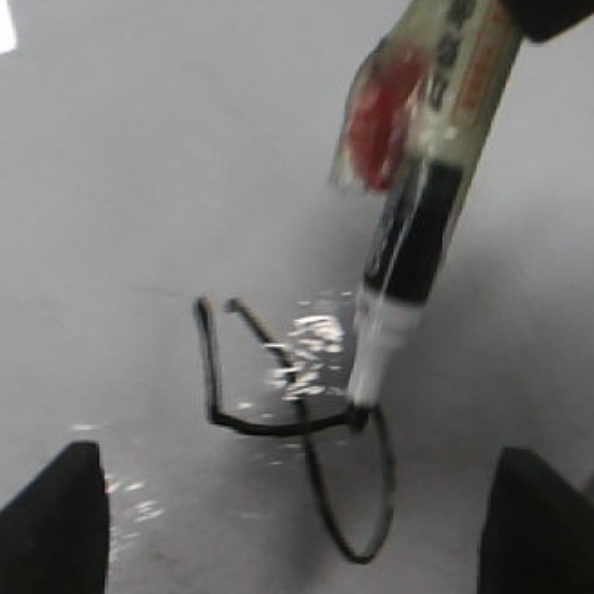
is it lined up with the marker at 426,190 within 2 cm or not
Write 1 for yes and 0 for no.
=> 0
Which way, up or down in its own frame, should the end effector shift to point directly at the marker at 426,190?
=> up
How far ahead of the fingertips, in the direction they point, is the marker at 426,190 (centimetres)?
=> 6.1
